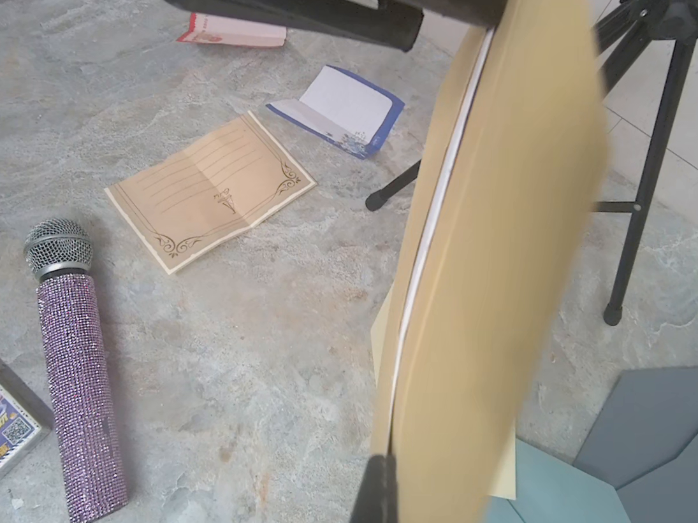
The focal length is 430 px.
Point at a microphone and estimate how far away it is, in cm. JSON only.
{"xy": [55, 244], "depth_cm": 37.4}
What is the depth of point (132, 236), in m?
0.439
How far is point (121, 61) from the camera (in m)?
0.535
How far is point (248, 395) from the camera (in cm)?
39.4
